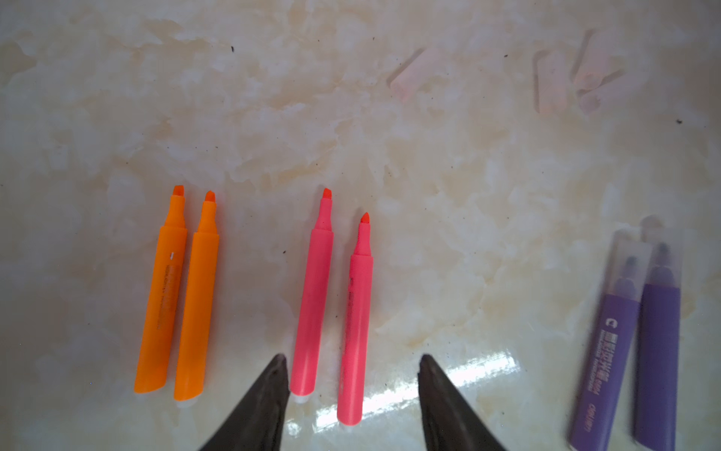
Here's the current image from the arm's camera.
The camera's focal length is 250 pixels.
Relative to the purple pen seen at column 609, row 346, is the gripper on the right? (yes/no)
No.
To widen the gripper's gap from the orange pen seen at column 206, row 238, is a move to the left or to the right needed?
Right.
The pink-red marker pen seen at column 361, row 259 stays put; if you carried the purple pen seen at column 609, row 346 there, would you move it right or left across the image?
Left.
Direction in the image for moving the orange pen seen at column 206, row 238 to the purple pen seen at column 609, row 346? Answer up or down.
Down.
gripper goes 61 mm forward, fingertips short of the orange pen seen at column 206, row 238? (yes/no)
Yes.
